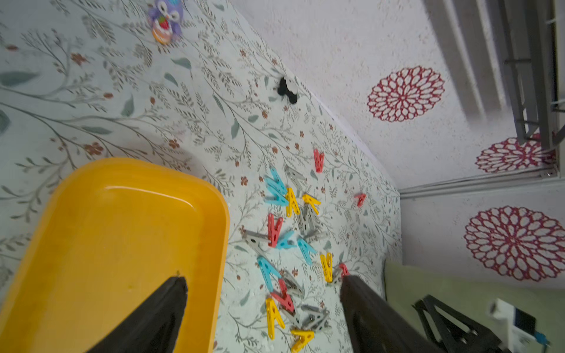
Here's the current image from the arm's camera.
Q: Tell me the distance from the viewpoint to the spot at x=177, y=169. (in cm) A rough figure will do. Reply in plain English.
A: Relative to the camera, the spot at x=177, y=169 sits at a depth of 28 centimeters.
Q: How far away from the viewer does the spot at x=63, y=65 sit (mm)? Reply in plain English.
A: The range from the camera to the spot at x=63, y=65 is 220 millimeters.
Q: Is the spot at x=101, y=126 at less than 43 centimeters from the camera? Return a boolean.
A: True
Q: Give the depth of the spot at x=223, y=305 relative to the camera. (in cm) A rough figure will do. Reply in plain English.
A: The spot at x=223, y=305 is at a depth of 28 centimeters.
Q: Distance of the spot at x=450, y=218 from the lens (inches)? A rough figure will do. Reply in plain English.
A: From where the picture was taken, the spot at x=450, y=218 is about 29 inches away.
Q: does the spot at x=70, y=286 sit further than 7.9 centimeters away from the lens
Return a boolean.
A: True
